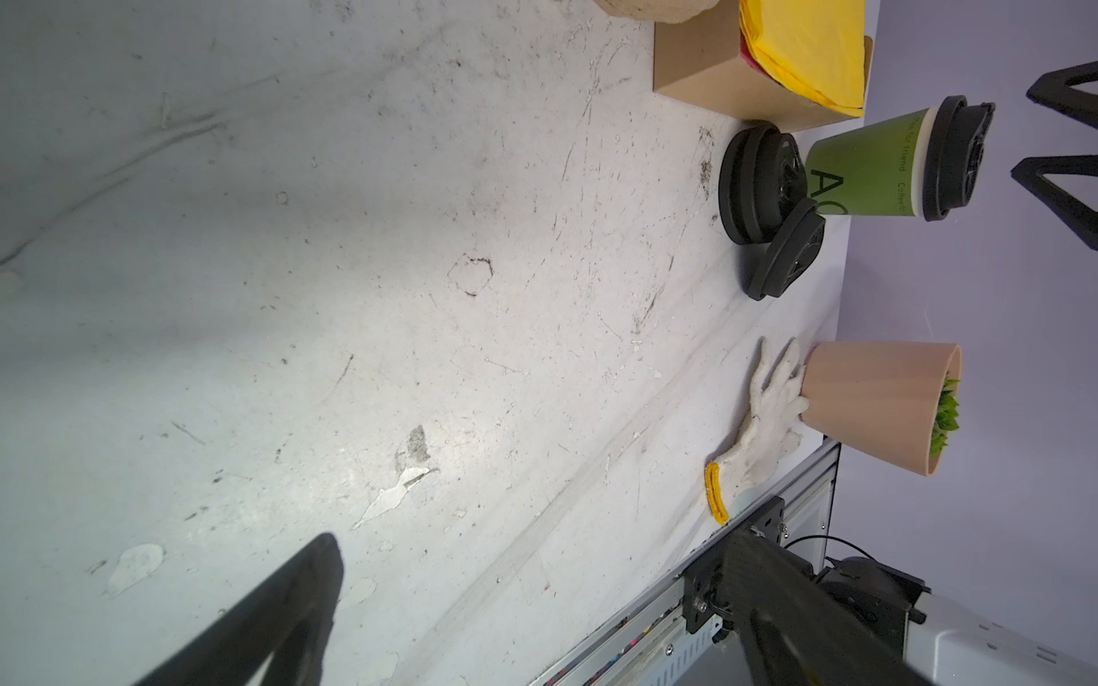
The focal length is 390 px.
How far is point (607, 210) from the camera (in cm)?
24.6
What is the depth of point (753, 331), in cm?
38.8
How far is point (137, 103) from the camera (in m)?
0.12
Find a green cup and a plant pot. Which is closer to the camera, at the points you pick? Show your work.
Green cup: at (898, 167), depth ≈ 31.4 cm
Plant pot: at (871, 387), depth ≈ 41.3 cm
Depths: 31.4 < 41.3
Answer: green cup
